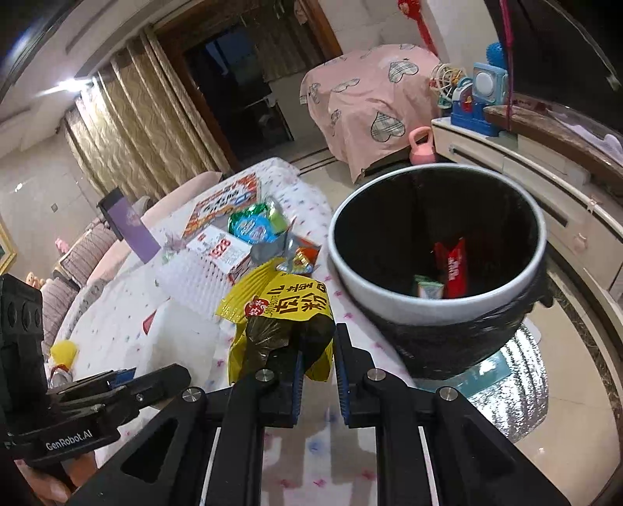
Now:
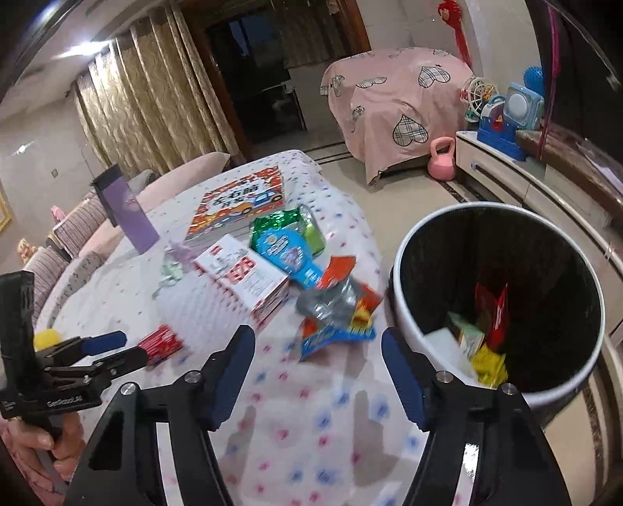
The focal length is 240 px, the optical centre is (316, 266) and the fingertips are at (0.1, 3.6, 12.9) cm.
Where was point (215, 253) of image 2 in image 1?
[201, 239]
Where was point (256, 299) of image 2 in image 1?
[230, 266]
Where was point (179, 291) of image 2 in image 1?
[173, 268]
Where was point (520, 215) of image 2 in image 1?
[456, 170]
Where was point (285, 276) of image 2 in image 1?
[252, 248]
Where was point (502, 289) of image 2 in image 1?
[457, 243]
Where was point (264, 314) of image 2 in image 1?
[237, 276]
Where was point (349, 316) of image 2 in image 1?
[292, 262]
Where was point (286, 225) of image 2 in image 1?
[257, 213]
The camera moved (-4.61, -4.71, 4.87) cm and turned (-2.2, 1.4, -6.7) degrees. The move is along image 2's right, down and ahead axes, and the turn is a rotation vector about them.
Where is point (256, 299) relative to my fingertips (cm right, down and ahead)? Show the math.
Match in image 1: (230, 266)
Lens distortion: small
Corrected for the turn = (230, 266) rotated by (2.2, -1.4, 6.7) degrees = (224, 246)
Disparity in y = 246 − 299 = -53 px
Pixels from centre = 246 − 266 = -20 px
Depth = (focal length × move down − pixels from centre × move ahead) ÷ disparity = (240 × (-4.71) − (-20) × 4.87) ÷ (-53) = (-1130.4 − (-97.4)) ÷ (-53) = -1033 ÷ (-53) = 19.5 cm
Right of the camera ≈ -5.0 cm
Down from the camera ≈ 2.7 cm
Offset = (right, down, depth) − fingertips = (-5.0, 2.7, 19.5) − (0.1, 3.6, 12.9) = (-5.1, -0.9, 6.6) cm
If I closed now, would that point be between the fingertips? no
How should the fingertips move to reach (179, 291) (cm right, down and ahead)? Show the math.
Match in image 1: (173, 268)
Lens distortion: too large to triangulate
Depth by eye ≈ 16.6 cm
Right of the camera ≈ -10.8 cm
Down from the camera ≈ 1.9 cm
Offset = (right, down, depth) − fingertips = (-10.8, 1.9, 16.6) − (0.1, 3.6, 12.9) = (-10.9, -1.7, 3.7) cm
If I closed now, would that point be between the fingertips? no
